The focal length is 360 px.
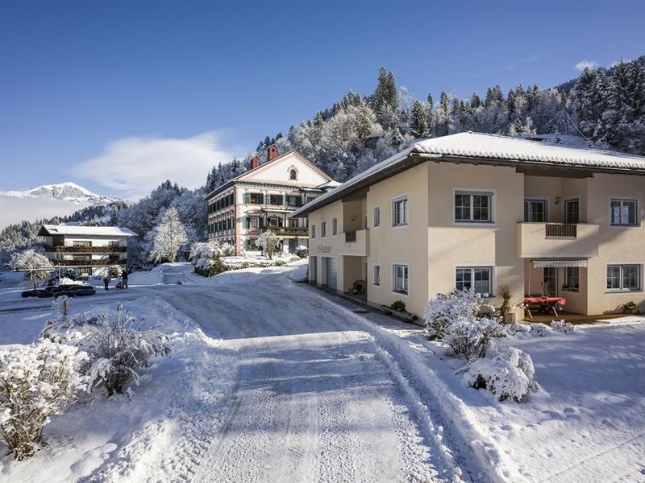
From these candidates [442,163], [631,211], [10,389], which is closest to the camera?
[10,389]

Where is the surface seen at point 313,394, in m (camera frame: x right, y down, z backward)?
(-0.20, 3.22, -7.54)

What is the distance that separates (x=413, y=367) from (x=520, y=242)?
8.27 m

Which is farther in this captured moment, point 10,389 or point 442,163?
point 442,163

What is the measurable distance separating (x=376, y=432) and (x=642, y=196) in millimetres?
18015

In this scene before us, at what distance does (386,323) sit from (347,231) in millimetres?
8621

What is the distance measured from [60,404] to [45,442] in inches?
24.4

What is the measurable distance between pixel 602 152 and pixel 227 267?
2961cm

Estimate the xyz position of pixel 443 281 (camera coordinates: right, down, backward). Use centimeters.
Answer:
(451, 149, -1340)

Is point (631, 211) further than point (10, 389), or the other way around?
point (631, 211)

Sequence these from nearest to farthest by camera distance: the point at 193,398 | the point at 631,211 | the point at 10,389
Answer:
the point at 10,389, the point at 193,398, the point at 631,211

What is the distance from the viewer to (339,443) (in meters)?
5.66

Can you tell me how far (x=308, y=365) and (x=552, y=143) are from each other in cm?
1747

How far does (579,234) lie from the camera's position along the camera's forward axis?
14992mm

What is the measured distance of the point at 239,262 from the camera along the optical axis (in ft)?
121

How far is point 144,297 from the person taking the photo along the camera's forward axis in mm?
21641

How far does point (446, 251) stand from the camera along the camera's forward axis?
44.1 feet

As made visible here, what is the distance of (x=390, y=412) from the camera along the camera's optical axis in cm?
670

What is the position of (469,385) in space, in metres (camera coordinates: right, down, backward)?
(3.17, 3.10, -7.70)

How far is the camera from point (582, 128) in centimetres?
6353

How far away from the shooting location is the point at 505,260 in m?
14.2

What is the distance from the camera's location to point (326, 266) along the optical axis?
26172mm

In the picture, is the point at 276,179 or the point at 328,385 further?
the point at 276,179
